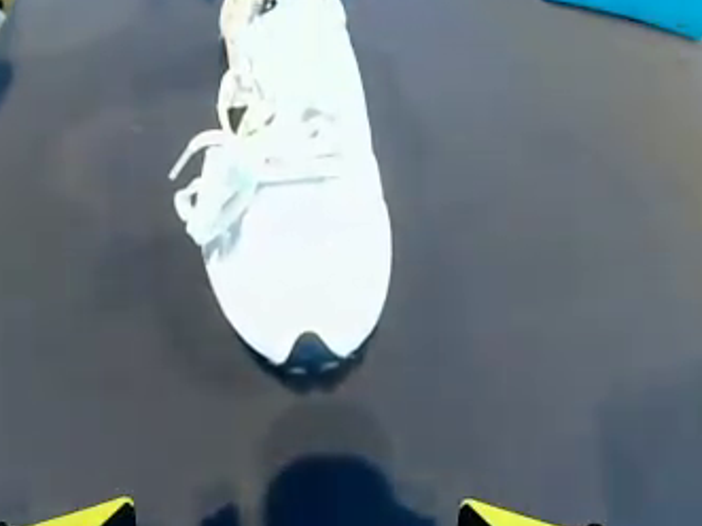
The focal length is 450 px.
Along the viewing direction, how far away is the spot at pixel 83,143, in millimetres? A rough figure will do. Digits only.
Answer:
303
Length of the straight line joining the spot at pixel 620,306 and the spot at pixel 302,20, in millimetres? A rough figure will do. Digits only.
Answer:
266
If I drew a straight line from the spot at pixel 433,376 to the spot at pixel 535,276, how long would it be, in millimetres? A rough figure will do. Digits only.
Answer:
96
What's the depth of the spot at pixel 620,306 in this frame, in millimetres? A rough figure will do. Digits only.
Answer:
267
Measure how far the spot at pixel 83,143 and the spot at pixel 172,380 are from each other. Use millimetres. A rough figure will do. Digits only.
Answer:
213
Quick one: depth of the spot at pixel 302,20, in millimetres? A rough figure will do. Digits only.
Answer:
221
From this vantage point, how far off is the spot at pixel 172,380, in millimetres? A rough figure will do. Digits only.
Answer:
233
